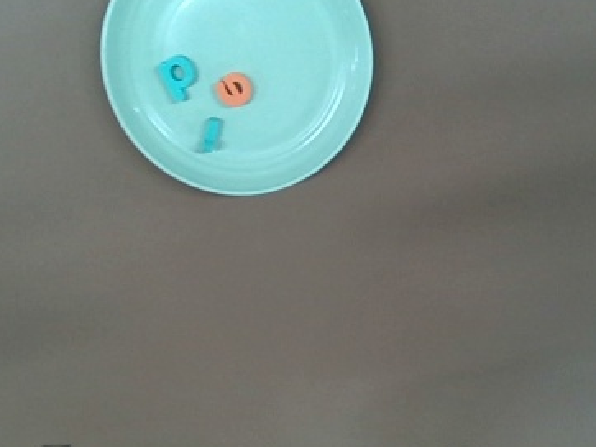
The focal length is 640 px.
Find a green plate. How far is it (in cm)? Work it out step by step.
Position in the image: (271, 0)
Edge pixels: (100, 55), (373, 55)
Span in pixels = 373 - 100 = 273 px
Actual span ~ 19.8 cm
Depth = focal length * actual span / span in pixels = 640 * 19.8 / 273 = 46.4 cm
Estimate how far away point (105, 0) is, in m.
0.47
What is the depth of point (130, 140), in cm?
50.7
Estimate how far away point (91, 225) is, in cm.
53.2
